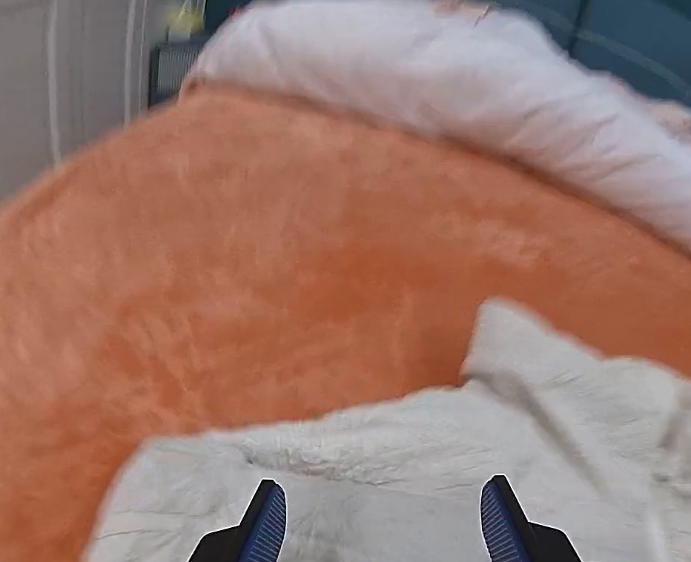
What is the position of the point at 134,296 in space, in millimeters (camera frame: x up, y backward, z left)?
(-5, -314, 156)

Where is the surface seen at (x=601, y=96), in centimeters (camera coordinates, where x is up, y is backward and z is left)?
(34.4, -65.8, -42.3)

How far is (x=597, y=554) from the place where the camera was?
168 millimetres

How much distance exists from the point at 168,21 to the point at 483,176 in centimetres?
148.3

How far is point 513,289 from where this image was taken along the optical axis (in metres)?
0.412

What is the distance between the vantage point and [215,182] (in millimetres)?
480

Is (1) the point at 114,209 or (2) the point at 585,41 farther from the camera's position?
(2) the point at 585,41

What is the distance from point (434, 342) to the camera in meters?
0.332

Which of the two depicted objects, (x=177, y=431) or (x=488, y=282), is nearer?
(x=177, y=431)

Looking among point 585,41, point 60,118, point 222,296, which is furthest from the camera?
point 585,41

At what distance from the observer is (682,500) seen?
0.201 m

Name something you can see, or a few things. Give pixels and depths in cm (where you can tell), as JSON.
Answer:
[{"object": "orange bed cover", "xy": [159, 293], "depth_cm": 32.0}, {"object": "white fleecy garment", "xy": [420, 546]}]

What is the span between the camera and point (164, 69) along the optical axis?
1.475 meters

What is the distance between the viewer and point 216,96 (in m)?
0.761

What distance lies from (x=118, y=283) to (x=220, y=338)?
10.2 cm

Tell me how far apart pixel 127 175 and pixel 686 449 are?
0.578 meters

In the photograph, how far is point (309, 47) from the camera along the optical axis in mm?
720

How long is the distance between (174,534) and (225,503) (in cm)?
2.6
